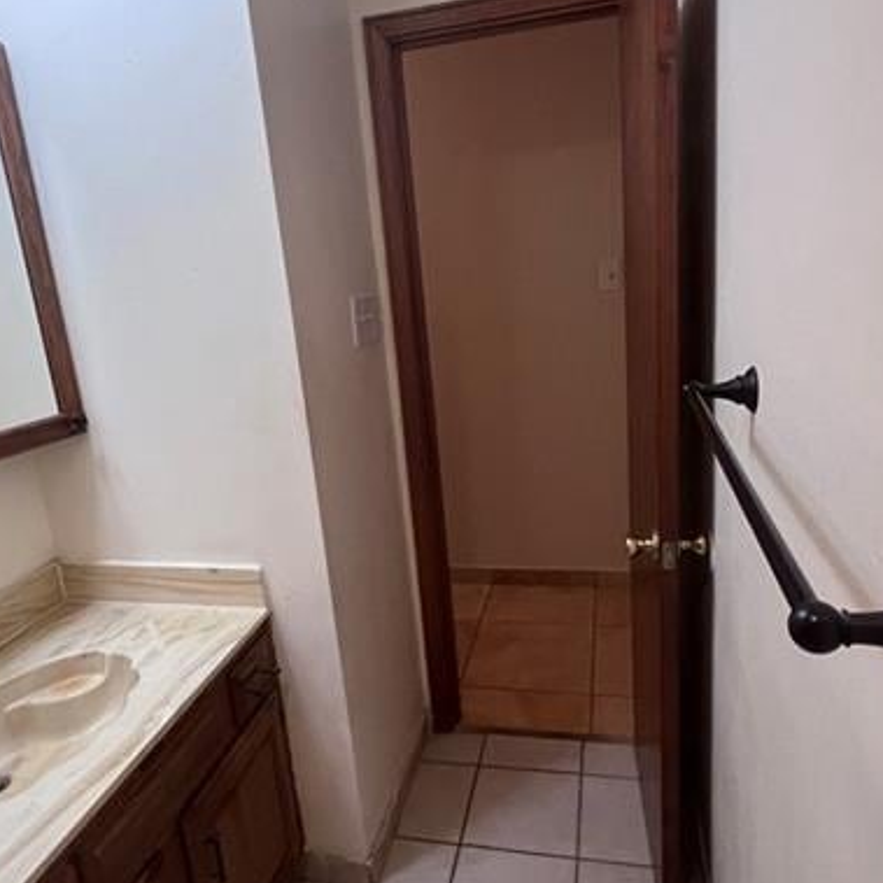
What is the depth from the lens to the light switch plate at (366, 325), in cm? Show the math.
Edges: (363, 295), (366, 348)
Real span parallel to the image plane ≈ 14.1 cm
Apparent span = √((366 − 363)² + (348 − 295)²) = 53 px
Focal length ≈ 700 px
Depth = focal length × real span ÷ apparent span = 700 × 14.1 ÷ 53 = 186.2 cm
